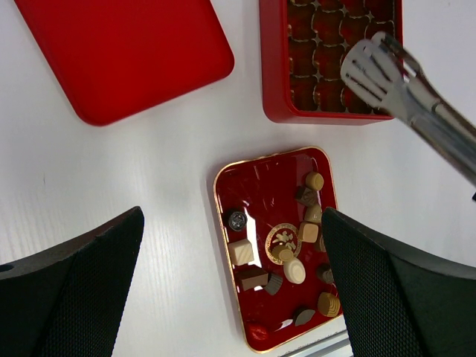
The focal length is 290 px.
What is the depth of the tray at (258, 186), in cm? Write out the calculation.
Actual size: about 23.6 cm
Opposite edges: (267, 156), (303, 333)
Size in pixels = sqrt((303 - 267)^2 + (333 - 156)^2) = 181 px
Distance from the camera = focal length * actual size / size in pixels = 290 * 23.6 / 181 = 37.8 cm
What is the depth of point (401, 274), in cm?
8.0
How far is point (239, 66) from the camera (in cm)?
36.0
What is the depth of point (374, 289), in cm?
9.5
